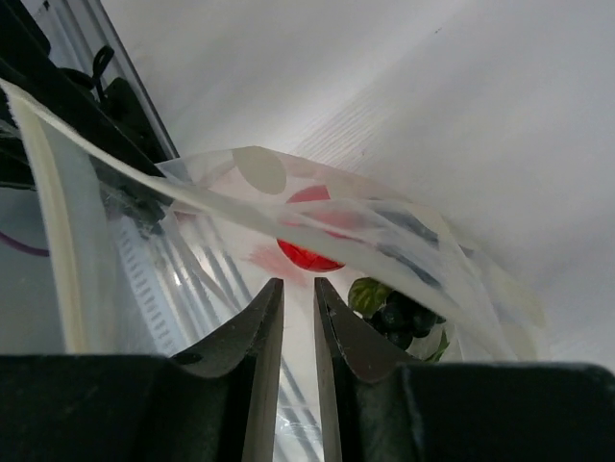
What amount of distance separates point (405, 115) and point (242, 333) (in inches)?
10.98

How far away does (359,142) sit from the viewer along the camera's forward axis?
33.4 cm

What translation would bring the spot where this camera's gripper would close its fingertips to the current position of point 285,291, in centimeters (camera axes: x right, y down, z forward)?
(-1.7, 3.4, 20.9)

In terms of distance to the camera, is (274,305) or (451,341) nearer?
(274,305)

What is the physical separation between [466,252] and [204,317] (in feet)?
0.86

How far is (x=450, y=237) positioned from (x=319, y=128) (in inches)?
6.05

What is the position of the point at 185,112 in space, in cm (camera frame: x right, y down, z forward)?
(-13.6, -13.6, 42.0)

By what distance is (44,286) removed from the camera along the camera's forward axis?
0.50 metres

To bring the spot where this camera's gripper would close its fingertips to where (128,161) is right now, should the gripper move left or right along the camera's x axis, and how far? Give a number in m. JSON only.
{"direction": "left", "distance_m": 0.045}

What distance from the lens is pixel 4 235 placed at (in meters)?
0.54

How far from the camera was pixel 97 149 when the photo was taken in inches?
3.74

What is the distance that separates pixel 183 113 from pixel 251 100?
0.09 m

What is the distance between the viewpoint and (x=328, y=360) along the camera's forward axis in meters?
0.08

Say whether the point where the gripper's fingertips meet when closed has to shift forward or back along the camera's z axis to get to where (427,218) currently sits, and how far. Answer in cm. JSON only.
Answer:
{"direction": "forward", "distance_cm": 15.1}

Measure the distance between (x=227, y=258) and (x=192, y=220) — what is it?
62 mm

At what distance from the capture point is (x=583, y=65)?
26.9 centimetres

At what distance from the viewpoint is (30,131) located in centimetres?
8.6

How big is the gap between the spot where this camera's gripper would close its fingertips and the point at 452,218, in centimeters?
19.4

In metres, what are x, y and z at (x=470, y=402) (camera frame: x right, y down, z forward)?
(0.014, 0.014, 0.032)

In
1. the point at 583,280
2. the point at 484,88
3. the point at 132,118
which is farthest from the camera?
the point at 132,118

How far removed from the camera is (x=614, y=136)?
25.9 centimetres

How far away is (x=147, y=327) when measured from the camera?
423mm

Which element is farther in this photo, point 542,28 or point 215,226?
point 215,226

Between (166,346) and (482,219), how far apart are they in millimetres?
340

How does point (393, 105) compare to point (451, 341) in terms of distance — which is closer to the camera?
point (451, 341)

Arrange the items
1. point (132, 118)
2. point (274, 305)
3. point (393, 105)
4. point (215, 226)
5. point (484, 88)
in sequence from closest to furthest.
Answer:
point (274, 305) < point (484, 88) < point (393, 105) < point (215, 226) < point (132, 118)

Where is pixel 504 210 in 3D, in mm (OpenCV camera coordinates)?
(149, -18, 284)
